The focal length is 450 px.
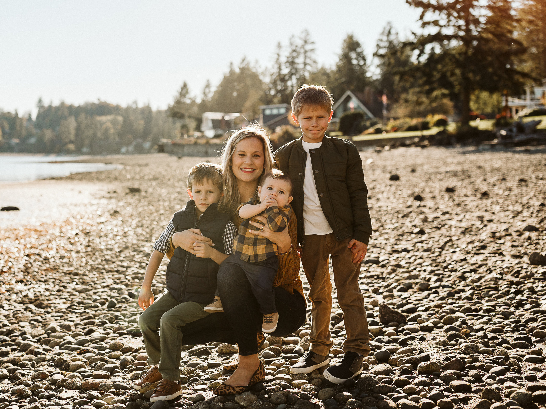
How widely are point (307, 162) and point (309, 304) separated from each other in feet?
8.56

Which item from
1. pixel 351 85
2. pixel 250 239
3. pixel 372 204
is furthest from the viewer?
pixel 351 85

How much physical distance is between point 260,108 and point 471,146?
146 feet

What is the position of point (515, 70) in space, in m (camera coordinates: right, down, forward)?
(14.33, -7.94, 26.80)

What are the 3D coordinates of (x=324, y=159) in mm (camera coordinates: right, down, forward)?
(372, -325, 3225)

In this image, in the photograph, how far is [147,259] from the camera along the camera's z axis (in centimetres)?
709

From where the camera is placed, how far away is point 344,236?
3163 mm

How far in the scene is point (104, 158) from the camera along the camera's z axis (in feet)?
228

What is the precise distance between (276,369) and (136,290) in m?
2.77

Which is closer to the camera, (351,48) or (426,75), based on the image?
(426,75)

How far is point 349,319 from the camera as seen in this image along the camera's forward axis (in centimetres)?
322

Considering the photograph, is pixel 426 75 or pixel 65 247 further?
pixel 426 75

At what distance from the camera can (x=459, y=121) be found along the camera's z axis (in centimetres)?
3321

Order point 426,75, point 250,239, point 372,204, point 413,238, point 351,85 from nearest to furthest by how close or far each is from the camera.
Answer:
point 250,239
point 413,238
point 372,204
point 426,75
point 351,85

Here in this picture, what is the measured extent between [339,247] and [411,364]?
1.00m

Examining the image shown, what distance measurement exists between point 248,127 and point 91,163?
56.1 m

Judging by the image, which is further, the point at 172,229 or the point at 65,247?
the point at 65,247

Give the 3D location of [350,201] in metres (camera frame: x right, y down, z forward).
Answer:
(0.56, -0.02, 3.26)

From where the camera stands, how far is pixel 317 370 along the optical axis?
3276 mm

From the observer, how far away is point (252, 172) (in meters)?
3.16

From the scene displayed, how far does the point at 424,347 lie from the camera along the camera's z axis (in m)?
3.53

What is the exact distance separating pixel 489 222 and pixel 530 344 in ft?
15.4

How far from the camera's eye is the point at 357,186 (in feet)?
10.6
